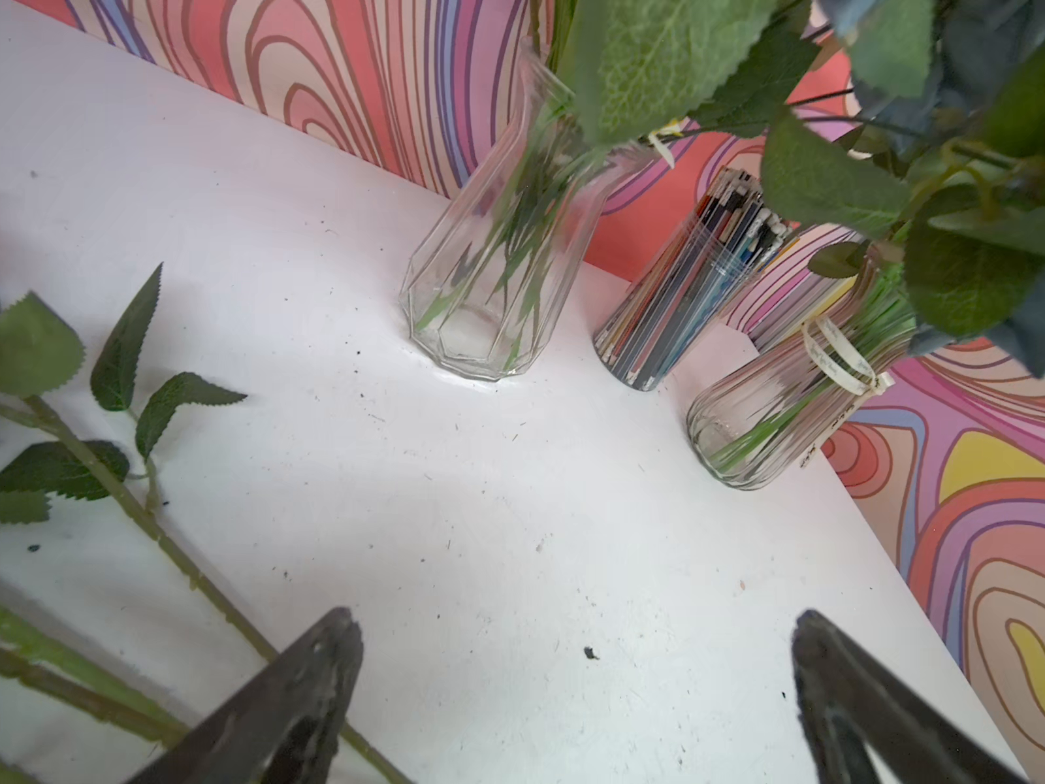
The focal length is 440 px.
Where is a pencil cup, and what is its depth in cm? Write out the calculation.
Pixel: (702, 268)
Endpoints: (611, 372), (736, 226)
Size in pixels = √((736 − 611)² + (372 − 226)²) = 192 px
True size ≈ 16.2 cm
Distance from the camera = focal length × true size ÷ size in pixels = 440 × 16.2 ÷ 192 = 37.1 cm
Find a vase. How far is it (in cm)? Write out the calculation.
Pixel: (493, 268)
Endpoints: (460, 192), (580, 262)
Size in pixels = √((580 − 460)² + (262 − 192)²) = 139 px
True size ≈ 8.4 cm
Distance from the camera = focal length × true size ÷ size in pixels = 440 × 8.4 ÷ 139 = 26.6 cm
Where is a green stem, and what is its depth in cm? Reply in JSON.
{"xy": [157, 730], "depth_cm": 14.0}
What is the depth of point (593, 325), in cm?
47.1
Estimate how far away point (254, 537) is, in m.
0.189
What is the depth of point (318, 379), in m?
0.251
